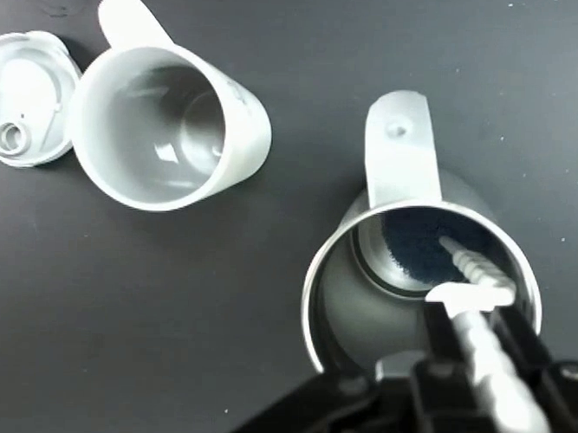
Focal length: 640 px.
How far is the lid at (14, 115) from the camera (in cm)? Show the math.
Actual size ≈ 9.1 cm
Edge pixels: (9, 165), (25, 32)
Size in pixels = √((25 − 9)² + (165 − 32)²) = 134 px
Depth = focal length × actual size / size in pixels = 640 × 9.1 / 134 = 43.5 cm
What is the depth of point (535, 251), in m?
0.45
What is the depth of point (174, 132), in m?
0.44
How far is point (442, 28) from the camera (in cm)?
42.1
